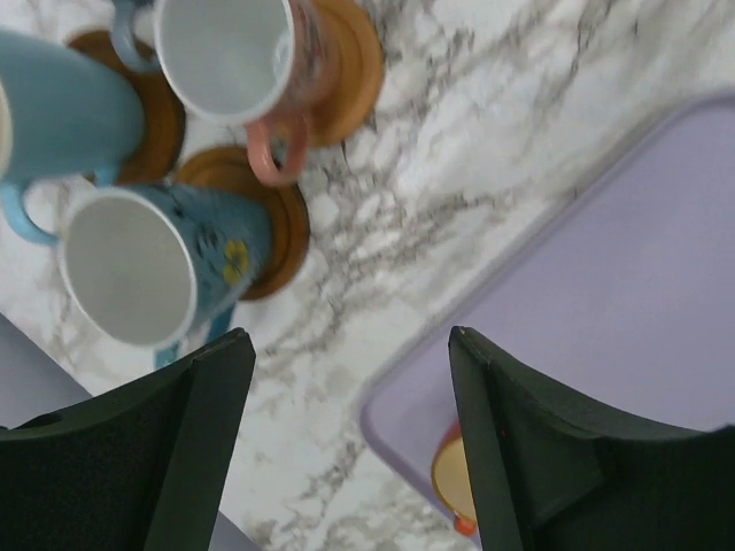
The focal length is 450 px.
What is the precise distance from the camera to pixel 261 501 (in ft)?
1.297

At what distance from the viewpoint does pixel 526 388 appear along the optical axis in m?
0.091

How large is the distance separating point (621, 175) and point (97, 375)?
1.462 feet

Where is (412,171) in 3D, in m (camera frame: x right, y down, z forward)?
(0.025, -0.067, 0.276)

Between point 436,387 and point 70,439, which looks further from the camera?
point 436,387

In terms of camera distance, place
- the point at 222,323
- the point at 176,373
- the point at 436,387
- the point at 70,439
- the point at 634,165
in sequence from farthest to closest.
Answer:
the point at 436,387 > the point at 222,323 > the point at 634,165 > the point at 176,373 > the point at 70,439

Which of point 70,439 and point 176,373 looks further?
point 176,373

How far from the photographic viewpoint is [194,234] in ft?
0.685

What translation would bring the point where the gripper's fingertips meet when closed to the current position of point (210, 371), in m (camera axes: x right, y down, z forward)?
(-0.032, 0.004, -0.039)

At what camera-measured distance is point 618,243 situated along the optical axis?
9.91 inches

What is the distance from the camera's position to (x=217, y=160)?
0.300 meters

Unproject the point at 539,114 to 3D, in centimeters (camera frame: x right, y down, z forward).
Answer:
(9.2, -9.2, 24.7)

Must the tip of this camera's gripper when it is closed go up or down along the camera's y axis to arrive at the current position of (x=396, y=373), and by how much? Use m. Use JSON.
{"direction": "down", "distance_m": 0.046}

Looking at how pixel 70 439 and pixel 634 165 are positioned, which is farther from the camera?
pixel 634 165

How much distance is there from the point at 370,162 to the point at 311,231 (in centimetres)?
6.2

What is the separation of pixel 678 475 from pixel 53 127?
0.965 feet

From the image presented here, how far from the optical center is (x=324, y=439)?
0.355 m

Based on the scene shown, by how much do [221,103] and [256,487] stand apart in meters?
0.323

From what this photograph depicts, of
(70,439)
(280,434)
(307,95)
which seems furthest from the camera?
(280,434)

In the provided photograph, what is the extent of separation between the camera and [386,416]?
0.329 meters

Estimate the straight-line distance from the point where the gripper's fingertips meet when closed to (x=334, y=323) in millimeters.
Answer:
174

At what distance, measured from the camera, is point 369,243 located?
0.297 metres

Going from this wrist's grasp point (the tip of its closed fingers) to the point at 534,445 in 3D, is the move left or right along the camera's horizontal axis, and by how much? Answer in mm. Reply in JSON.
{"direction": "right", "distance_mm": 34}

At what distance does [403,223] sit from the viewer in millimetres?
287

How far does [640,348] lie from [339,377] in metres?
0.199

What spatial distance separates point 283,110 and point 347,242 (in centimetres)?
11.2

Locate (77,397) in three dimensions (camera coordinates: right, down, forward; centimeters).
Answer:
(-29.0, 11.5, 44.0)
